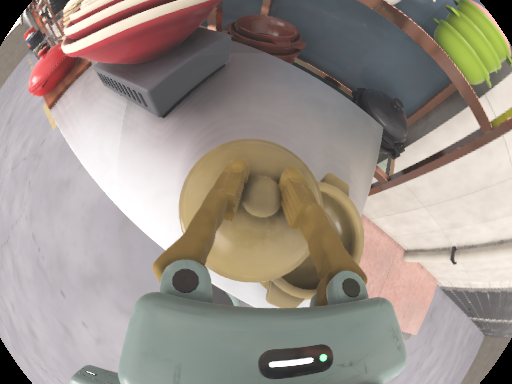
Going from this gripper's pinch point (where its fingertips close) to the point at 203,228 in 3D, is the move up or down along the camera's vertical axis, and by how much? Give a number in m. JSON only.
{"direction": "down", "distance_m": 0.026}

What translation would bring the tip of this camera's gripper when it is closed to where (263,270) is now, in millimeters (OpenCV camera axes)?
(1, 78, 8)

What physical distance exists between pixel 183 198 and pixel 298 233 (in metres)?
0.110

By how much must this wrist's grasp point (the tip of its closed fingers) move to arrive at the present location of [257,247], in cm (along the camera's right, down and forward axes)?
(-0.4, 5.4, 0.2)

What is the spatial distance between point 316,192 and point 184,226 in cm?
13.2

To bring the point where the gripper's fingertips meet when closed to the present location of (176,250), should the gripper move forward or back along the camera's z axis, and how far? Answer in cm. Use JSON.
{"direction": "back", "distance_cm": 7.3}

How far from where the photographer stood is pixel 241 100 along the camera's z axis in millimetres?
323

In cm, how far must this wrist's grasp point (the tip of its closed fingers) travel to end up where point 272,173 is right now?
2.0

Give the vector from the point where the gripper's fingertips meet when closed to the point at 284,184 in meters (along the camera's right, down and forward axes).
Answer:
(0.015, 0.004, -0.008)

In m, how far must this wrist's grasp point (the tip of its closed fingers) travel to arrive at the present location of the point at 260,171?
0.017

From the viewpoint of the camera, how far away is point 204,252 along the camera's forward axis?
0.232 feet

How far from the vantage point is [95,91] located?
11.37 inches

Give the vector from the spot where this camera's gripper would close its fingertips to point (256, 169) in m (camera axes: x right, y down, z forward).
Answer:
(-0.005, -0.010, 0.015)

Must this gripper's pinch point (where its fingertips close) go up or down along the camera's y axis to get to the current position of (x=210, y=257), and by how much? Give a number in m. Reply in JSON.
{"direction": "down", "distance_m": 0.066}

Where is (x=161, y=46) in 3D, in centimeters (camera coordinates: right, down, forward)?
(-14.8, -22.9, 18.4)

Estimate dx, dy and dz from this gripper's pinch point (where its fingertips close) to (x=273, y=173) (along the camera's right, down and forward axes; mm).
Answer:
(10, -6, 17)

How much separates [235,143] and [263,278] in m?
0.136

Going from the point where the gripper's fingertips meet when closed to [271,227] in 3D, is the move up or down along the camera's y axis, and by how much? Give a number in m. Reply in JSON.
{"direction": "down", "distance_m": 0.038}

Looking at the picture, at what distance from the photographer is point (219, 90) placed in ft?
1.062

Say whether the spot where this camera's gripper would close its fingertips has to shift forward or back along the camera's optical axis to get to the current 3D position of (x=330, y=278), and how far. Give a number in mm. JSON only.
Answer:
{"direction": "back", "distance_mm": 67}
